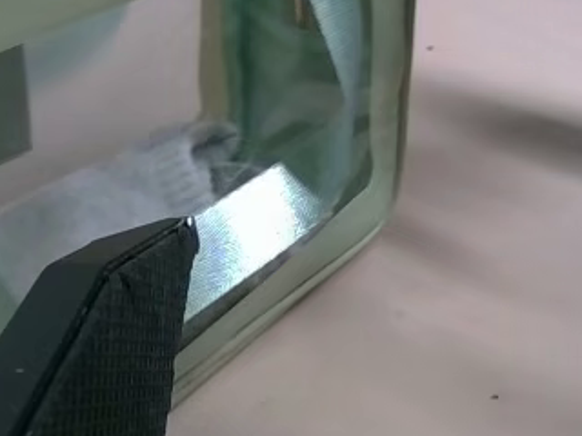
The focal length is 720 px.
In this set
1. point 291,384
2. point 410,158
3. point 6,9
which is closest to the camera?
point 6,9

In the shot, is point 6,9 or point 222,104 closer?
point 6,9

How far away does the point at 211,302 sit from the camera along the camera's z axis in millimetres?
238

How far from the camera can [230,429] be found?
0.23m

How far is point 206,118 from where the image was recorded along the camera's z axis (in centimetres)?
28.3

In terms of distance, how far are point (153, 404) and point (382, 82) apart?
7.87 inches

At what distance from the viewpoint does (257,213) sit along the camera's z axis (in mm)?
244

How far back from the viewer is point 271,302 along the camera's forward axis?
0.26 metres

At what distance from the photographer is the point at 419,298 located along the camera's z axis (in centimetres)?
28.0

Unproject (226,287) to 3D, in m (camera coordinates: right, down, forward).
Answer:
(-0.021, 0.023, 0.241)

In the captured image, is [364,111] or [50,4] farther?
[364,111]

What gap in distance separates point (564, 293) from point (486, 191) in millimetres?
73

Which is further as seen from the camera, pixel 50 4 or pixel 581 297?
pixel 581 297

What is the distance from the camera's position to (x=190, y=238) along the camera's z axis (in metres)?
0.10

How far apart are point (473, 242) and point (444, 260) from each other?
0.02 m

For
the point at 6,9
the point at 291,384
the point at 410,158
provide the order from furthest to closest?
the point at 410,158
the point at 291,384
the point at 6,9

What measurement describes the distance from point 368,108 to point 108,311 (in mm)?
202

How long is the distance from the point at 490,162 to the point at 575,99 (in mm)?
106

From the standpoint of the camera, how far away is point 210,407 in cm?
23.8

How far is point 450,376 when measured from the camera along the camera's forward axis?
249 millimetres

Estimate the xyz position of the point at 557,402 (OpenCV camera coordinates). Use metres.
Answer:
(0.093, 0.065, 0.241)

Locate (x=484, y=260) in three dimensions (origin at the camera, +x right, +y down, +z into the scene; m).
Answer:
(0.083, 0.018, 0.299)
